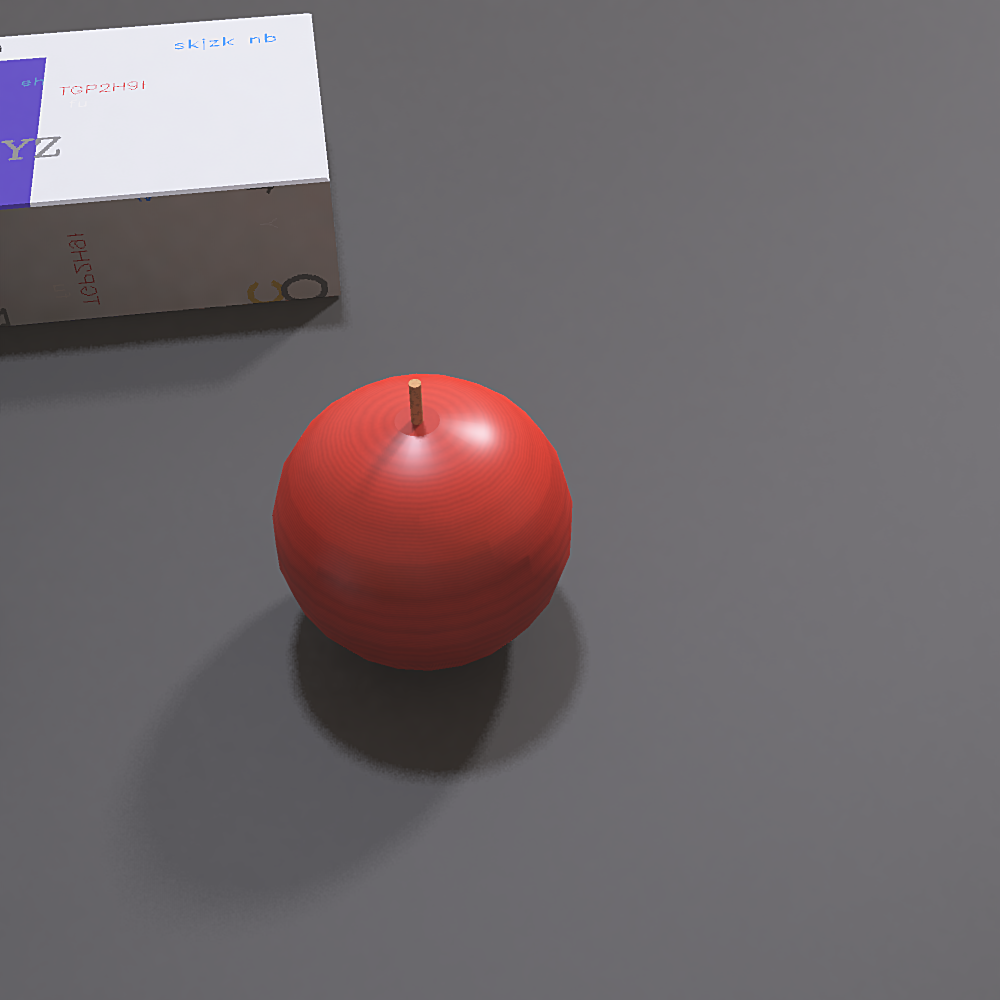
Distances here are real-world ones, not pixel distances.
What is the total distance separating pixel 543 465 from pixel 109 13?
31.4 cm

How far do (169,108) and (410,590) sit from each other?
19.3 cm

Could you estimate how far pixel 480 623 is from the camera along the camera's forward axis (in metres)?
0.33

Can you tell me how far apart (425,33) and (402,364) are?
0.561 ft

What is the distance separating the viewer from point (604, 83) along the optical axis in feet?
1.72

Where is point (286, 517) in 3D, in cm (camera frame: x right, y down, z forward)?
(-4.4, 0.4, 33.0)

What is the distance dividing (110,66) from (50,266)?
70 millimetres

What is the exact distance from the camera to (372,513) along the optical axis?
1.039 ft

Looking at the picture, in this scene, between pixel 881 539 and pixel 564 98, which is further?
pixel 564 98

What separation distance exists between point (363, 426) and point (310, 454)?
0.042 feet

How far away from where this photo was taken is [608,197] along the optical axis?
0.48 meters

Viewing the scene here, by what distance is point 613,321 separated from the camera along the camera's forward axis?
1.442ft

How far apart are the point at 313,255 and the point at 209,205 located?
0.104 feet

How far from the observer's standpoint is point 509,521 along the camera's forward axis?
1.053 feet

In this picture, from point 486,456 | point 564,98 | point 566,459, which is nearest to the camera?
point 486,456

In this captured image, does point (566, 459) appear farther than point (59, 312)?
No

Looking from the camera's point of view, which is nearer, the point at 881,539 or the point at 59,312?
the point at 881,539

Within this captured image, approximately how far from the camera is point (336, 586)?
32.3 centimetres

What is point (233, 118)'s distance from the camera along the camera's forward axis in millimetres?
440

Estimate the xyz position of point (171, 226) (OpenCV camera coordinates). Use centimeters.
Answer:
(-8.7, -7.2, 42.3)

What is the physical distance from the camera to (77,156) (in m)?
0.43

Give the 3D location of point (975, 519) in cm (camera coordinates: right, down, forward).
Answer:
(11.4, 0.5, 38.7)

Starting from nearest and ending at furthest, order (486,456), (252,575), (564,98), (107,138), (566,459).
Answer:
1. (486,456)
2. (252,575)
3. (566,459)
4. (107,138)
5. (564,98)
